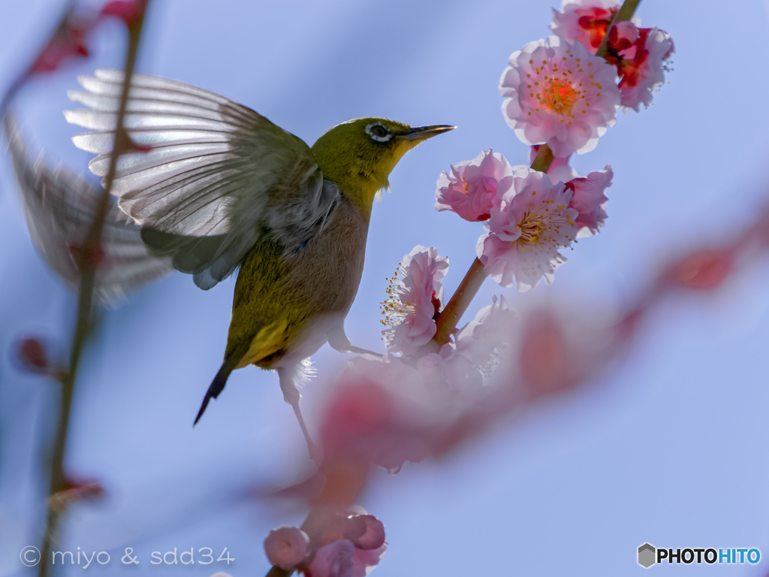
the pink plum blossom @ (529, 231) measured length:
1.0 inches
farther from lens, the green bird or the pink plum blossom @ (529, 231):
The green bird
